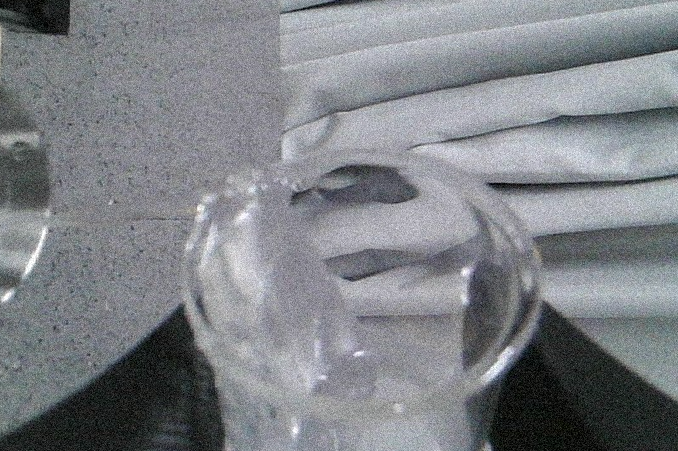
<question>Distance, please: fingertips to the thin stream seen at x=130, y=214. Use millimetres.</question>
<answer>294 millimeters</answer>
